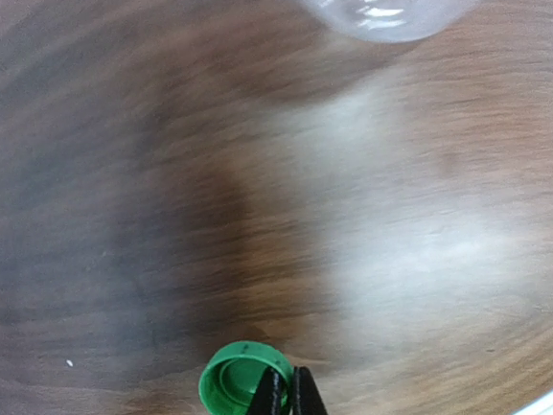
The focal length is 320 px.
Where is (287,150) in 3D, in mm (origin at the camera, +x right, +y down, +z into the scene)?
(4, -19, 109)

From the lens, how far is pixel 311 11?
10.2 centimetres

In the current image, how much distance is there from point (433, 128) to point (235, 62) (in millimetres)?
76

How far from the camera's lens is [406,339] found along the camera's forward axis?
0.388 feet

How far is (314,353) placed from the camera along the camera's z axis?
0.119 metres

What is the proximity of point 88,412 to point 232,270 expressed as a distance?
0.115 metres

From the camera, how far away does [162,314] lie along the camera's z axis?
11.6 cm

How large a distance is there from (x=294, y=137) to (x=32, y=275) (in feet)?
0.419

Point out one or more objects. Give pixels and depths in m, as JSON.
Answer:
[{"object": "green cap", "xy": [240, 384], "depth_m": 0.100}]

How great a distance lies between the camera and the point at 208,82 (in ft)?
0.347

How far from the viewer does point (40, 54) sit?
4.01 inches

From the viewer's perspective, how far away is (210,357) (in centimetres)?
11.8

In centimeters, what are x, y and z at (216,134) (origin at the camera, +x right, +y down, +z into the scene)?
(-2.1, -2.5, 10.8)

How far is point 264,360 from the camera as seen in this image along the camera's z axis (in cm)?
8.7

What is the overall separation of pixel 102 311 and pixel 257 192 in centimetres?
8.2
